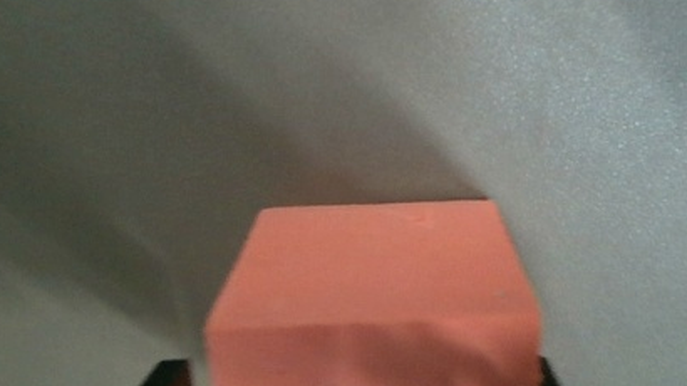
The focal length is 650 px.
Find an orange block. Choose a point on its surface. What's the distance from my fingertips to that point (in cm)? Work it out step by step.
Where the fingertips would meet: pixel (355, 374), depth ≈ 16.4 cm
Orange block: pixel (372, 329), depth ≈ 11.4 cm
Forward = object depth - fingertip depth = 11.4 - 16.4 = -5.0 cm
Right of the fingertips ≈ 0.6 cm
Down from the fingertips ≈ -2.6 cm
Total distance = √(forward² + right² + down²) = √((-5.0)² + 0.6² + (-2.6)²) = 5.7 cm
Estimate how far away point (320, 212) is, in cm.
16.8
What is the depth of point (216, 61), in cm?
16.1
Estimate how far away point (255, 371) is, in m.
0.115
